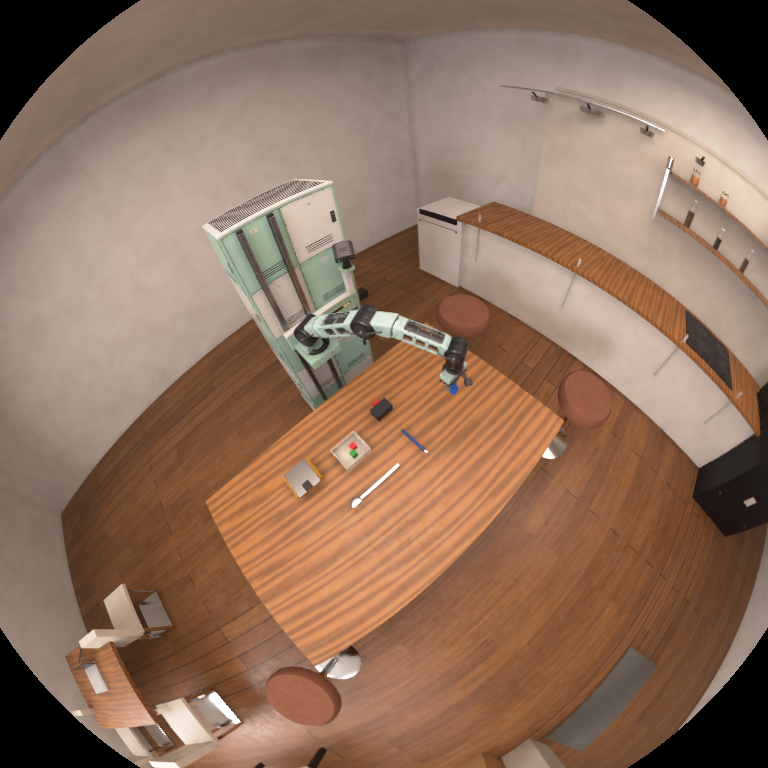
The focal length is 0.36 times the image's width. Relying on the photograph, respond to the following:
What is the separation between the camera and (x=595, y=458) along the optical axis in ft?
5.771

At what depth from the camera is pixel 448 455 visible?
3.992ft

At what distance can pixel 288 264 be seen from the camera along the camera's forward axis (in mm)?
1070

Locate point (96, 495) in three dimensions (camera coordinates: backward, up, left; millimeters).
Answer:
(-1973, -1491, 3844)

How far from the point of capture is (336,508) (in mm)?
1137

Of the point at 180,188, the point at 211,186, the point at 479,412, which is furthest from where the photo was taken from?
the point at 211,186

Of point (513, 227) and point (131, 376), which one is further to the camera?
point (131, 376)

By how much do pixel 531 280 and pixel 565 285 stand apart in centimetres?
35.6

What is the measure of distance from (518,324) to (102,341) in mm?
4532

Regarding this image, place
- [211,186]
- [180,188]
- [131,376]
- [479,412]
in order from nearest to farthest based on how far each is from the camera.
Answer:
[479,412] < [180,188] < [211,186] < [131,376]

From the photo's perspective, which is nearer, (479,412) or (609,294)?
(479,412)

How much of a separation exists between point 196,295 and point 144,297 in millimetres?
627

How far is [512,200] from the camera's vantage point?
2649 mm

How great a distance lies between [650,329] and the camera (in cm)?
144.1

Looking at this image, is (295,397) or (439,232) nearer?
(295,397)

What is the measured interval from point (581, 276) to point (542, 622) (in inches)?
104.20

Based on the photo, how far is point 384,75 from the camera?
187.7 cm

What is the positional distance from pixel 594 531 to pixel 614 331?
5.480 ft

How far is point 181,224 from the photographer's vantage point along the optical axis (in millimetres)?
1869

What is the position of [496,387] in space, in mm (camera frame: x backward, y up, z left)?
(-1379, -19, -600)

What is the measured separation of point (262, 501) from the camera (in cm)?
117.9

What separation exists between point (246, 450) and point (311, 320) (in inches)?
64.01

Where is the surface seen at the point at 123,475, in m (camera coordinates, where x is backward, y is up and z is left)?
(-2.126, -1.114, 3.172)
